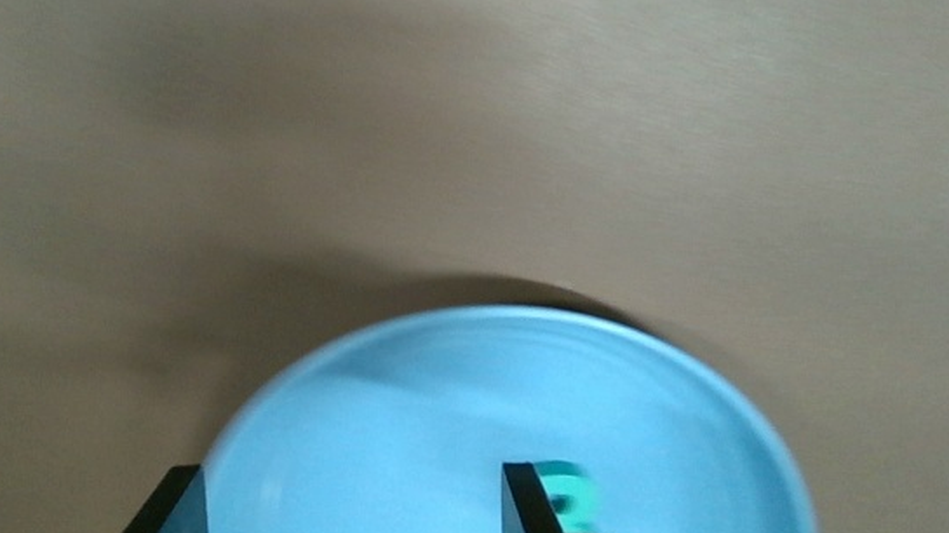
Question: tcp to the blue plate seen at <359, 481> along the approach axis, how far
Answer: around 6.1 cm

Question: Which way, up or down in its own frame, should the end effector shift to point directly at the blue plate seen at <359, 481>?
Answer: down

